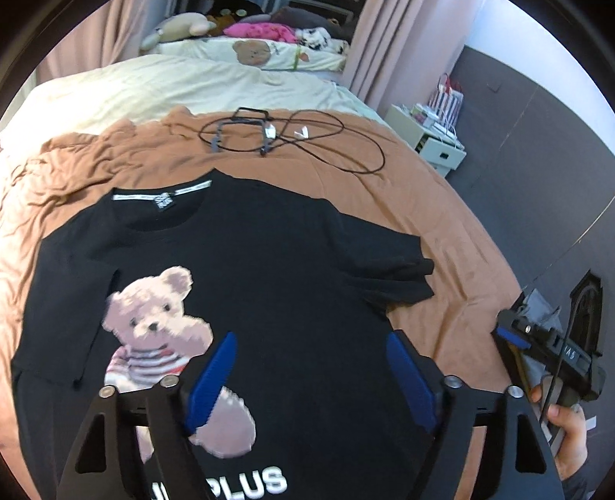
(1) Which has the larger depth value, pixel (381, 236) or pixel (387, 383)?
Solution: pixel (381, 236)
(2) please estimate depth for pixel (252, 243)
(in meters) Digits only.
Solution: 0.325
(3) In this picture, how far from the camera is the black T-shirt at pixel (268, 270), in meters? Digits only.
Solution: 0.306
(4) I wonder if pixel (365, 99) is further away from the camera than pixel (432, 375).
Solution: yes
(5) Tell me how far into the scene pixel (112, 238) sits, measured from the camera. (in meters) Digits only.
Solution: 0.264
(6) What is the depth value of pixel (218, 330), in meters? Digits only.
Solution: 0.243
